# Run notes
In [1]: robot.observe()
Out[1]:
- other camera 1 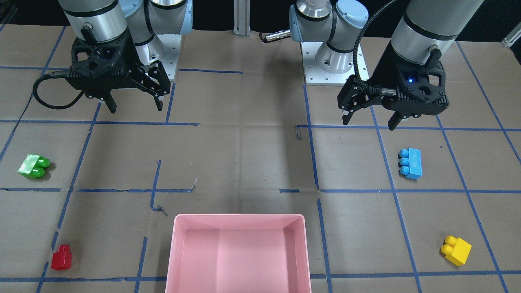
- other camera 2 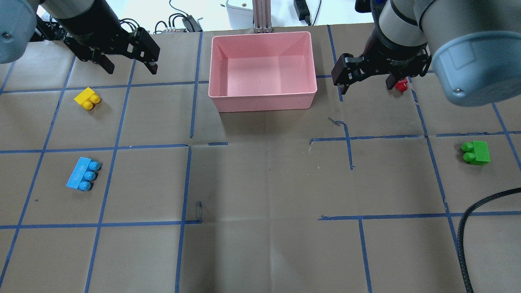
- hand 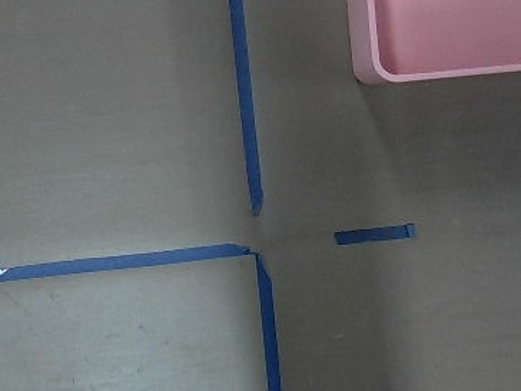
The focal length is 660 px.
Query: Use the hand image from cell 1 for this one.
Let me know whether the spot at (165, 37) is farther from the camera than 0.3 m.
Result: Yes.
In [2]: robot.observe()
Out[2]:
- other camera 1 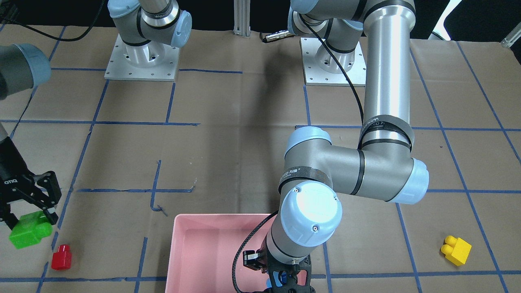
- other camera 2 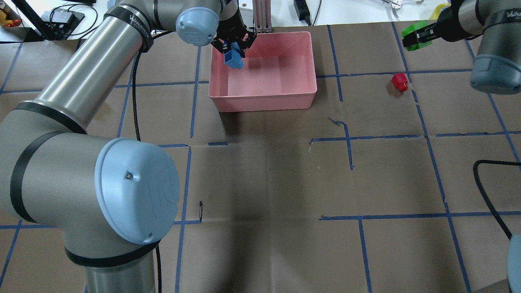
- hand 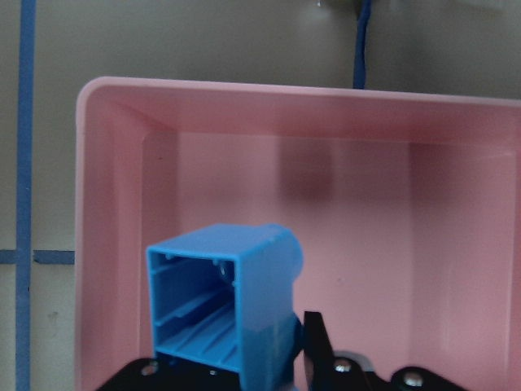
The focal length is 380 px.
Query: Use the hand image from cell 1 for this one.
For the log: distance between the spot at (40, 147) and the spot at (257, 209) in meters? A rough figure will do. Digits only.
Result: 0.17
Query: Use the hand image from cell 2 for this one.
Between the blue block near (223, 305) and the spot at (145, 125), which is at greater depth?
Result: spot at (145, 125)
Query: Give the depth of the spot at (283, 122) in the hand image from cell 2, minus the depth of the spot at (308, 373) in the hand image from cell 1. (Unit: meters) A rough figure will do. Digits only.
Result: -0.26
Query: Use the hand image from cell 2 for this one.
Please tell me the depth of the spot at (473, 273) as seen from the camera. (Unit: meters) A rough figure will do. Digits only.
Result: 0.31
